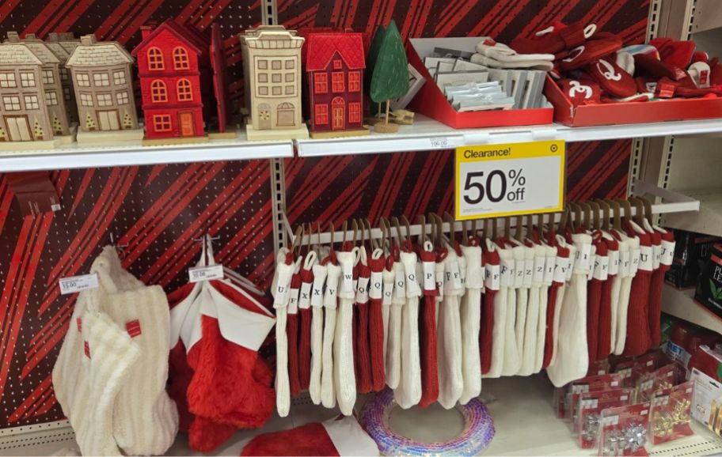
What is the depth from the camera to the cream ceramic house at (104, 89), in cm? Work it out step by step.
Opposite edges: (93, 34), (106, 143)
Physical size parallel to the image plane: about 23.7 cm
Apparent size = sqrt((106 - 93)^2 + (143 - 34)^2) = 110 px
Focal length: about 590 px
Depth = focal length * physical size / apparent size = 590 * 23.7 / 110 = 127.1 cm
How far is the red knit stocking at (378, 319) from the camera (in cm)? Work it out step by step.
Opposite edges: (377, 248), (376, 391)
Physical size parallel to the image plane: about 36.5 cm
Apparent size = sqrt((377 - 376)^2 + (391 - 248)^2) = 143 px
Depth = focal length * physical size / apparent size = 590 * 36.5 / 143 = 150.6 cm
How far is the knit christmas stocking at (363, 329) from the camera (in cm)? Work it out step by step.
Opposite edges: (361, 250), (363, 393)
Physical size parallel to the image plane: about 37.2 cm
Apparent size = sqrt((363 - 361)^2 + (393 - 250)^2) = 143 px
Depth = focal length * physical size / apparent size = 590 * 37.2 / 143 = 153.5 cm
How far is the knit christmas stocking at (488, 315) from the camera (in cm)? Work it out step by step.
Opposite edges: (493, 242), (486, 374)
Physical size parallel to the image plane: about 35.9 cm
Apparent size = sqrt((493 - 486)^2 + (374 - 242)^2) = 132 px
Depth = focal length * physical size / apparent size = 590 * 35.9 / 132 = 160.5 cm
